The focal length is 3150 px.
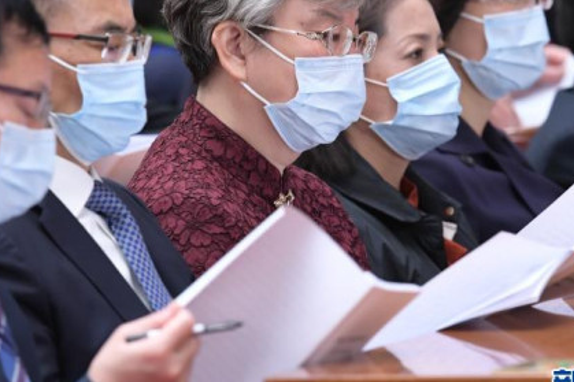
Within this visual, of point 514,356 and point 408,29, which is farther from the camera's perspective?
point 408,29

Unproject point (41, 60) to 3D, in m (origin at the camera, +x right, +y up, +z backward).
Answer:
(-0.36, 0.19, -4.60)

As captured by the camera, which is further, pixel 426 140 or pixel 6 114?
pixel 426 140

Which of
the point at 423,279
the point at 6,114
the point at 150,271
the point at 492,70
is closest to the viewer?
the point at 6,114

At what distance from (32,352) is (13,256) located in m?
0.28

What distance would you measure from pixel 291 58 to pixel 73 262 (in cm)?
111

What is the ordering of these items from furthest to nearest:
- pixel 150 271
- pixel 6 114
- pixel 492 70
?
pixel 492 70, pixel 150 271, pixel 6 114

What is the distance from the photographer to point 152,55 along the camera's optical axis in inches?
348

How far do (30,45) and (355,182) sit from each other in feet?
8.01

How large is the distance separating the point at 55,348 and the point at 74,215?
37 cm

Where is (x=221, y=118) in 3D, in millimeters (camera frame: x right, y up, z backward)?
(-128, 142, -6139)

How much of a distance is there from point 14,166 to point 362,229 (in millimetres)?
2252

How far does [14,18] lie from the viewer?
177 inches

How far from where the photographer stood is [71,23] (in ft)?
18.6

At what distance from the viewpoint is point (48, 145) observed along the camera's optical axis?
4.59 m

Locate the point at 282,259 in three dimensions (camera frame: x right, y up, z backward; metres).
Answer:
(-0.01, -0.09, -4.30)

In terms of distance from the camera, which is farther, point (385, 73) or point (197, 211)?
point (385, 73)

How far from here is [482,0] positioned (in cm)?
808

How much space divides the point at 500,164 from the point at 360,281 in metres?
3.73

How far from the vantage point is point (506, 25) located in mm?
8102

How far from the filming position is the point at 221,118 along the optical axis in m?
6.14

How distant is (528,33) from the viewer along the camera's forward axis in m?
8.20

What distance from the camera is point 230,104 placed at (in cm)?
612
